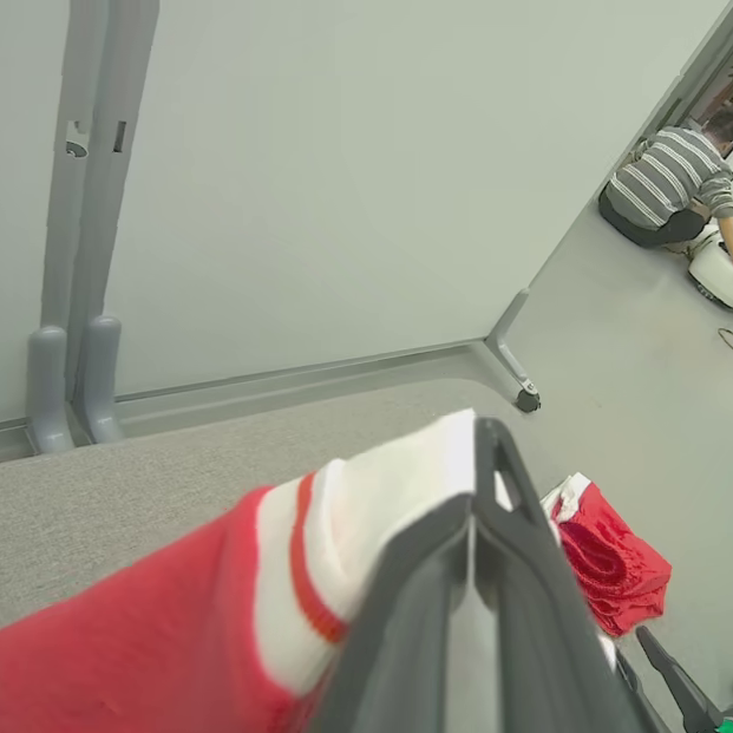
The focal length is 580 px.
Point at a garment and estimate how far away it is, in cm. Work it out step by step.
Position in the image: (675, 175)
Edges: (661, 131), (673, 212)
Apparent span = sqrt((673 - 661)^2 + (212 - 131)^2) = 82 px
Actual span ≈ 39.2 cm
Distance = focal length * actual span / apparent span = 580 * 39.2 / 82 = 277.3 cm
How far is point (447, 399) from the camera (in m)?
0.73
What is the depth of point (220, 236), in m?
0.68
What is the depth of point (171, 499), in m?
0.44
